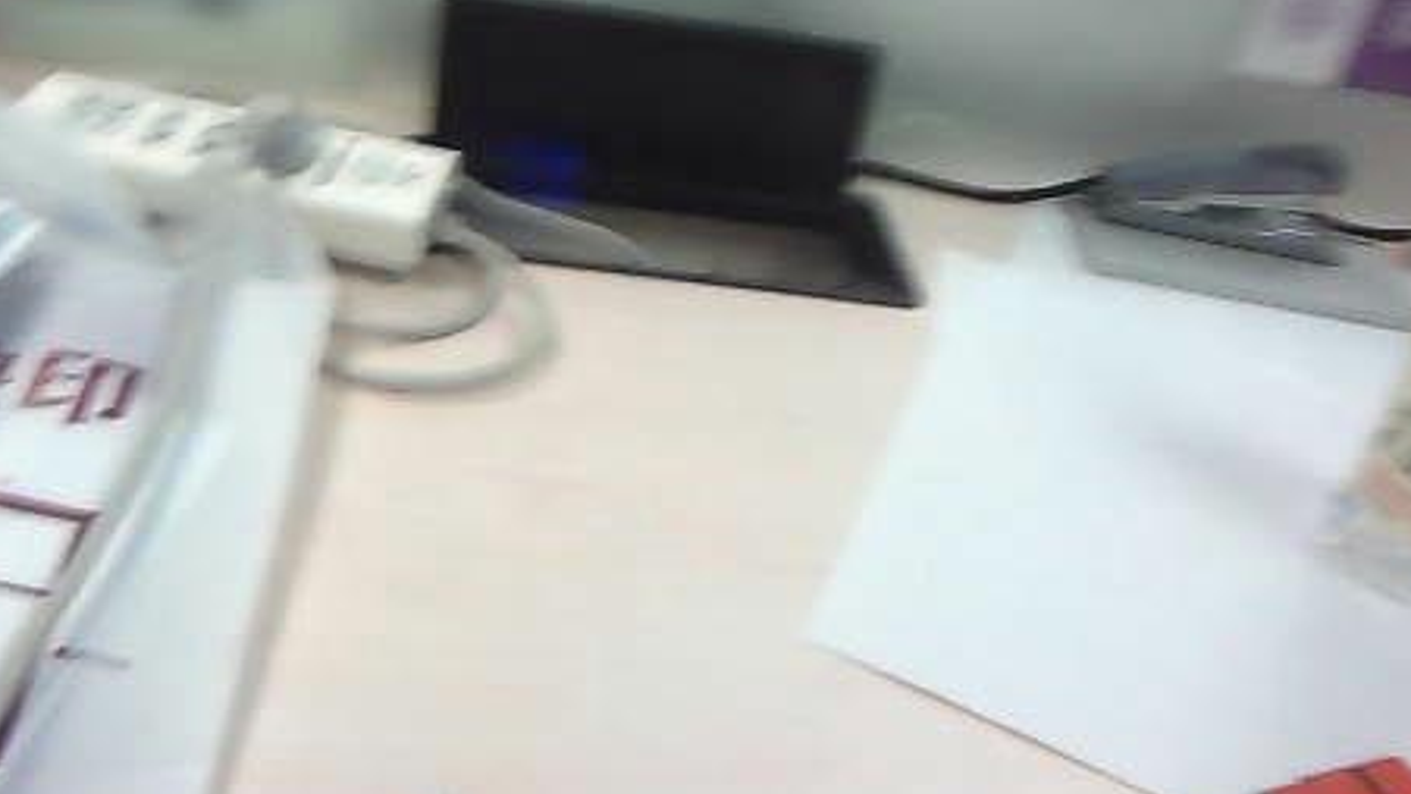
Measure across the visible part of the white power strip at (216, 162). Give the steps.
True size ≈ 18.6 cm
Edges: (33, 118), (438, 216)
Size in the image = √((438 - 33)² + (216 - 118)²) = 417 px
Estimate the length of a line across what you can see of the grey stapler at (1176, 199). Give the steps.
True size ≈ 11.7 cm
Edges: (1089, 196), (1311, 205)
Size in the image = √((1311 - 1089)² + (205 - 196)²) = 222 px
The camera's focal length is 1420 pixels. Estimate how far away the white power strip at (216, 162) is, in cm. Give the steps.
Depth = focal length × true size / size in the image = 1420 × 18.6 / 417 = 63.3 cm
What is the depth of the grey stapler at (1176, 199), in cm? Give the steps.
Depth = focal length × true size / size in the image = 1420 × 11.7 / 222 = 74.8 cm
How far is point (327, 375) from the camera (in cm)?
57.7
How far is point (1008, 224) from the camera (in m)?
0.78
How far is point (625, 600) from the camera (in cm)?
49.3
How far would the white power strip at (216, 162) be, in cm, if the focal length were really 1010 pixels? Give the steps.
Depth = focal length × true size / size in the image = 1010 × 18.6 / 417 = 45.1 cm
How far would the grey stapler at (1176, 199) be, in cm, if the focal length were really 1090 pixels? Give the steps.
Depth = focal length × true size / size in the image = 1090 × 11.7 / 222 = 57.4 cm
